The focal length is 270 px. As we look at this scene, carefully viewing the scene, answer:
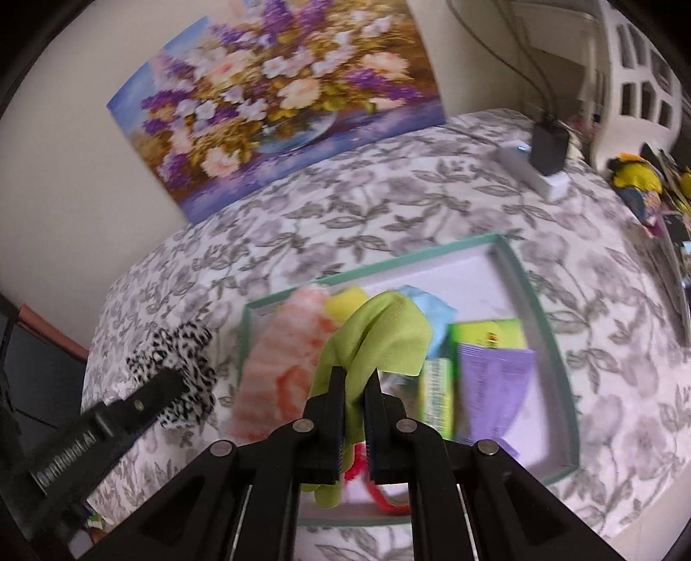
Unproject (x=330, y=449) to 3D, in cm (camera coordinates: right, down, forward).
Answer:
(-0.6, 4.4, 7.2)

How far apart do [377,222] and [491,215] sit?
5.71 inches

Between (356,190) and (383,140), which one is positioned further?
(383,140)

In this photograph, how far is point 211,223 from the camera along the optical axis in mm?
488

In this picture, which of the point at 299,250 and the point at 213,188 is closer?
the point at 299,250

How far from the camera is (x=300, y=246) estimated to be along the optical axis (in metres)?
0.349

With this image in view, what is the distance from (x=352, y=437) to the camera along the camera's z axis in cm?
10.2

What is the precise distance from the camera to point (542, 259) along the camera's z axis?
0.228m

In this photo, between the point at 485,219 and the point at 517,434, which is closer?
the point at 517,434

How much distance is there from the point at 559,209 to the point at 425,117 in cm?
29.9

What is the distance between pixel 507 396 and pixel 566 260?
0.180m

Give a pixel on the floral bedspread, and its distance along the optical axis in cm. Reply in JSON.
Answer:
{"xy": [388, 202], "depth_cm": 33.6}

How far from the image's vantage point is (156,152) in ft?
1.206

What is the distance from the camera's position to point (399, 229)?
0.308 m

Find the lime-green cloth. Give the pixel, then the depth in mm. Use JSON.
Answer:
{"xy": [380, 337], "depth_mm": 109}

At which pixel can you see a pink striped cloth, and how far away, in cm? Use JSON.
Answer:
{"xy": [280, 367], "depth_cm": 19.7}

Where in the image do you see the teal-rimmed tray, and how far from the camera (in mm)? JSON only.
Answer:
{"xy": [542, 336], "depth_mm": 183}

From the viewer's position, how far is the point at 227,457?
0.060 meters

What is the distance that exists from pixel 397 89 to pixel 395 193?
0.751 ft

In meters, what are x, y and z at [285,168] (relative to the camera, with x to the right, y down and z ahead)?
(-0.126, -0.265, 0.456)

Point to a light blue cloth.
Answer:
(432, 310)

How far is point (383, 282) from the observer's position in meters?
0.277
